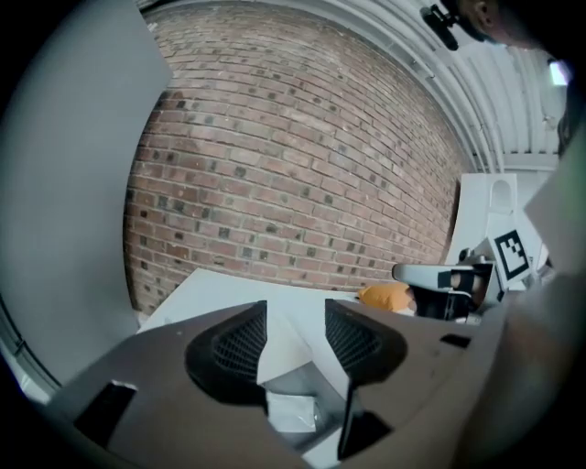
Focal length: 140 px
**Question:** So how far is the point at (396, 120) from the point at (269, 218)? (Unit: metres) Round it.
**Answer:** About 0.93 metres apart.

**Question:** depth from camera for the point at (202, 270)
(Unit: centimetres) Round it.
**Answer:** Maybe 49 centimetres.

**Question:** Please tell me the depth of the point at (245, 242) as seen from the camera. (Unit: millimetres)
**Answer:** Somewhere near 520 millimetres.

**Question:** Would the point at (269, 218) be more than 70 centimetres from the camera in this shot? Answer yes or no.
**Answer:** No

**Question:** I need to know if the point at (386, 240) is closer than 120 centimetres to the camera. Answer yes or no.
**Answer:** Yes

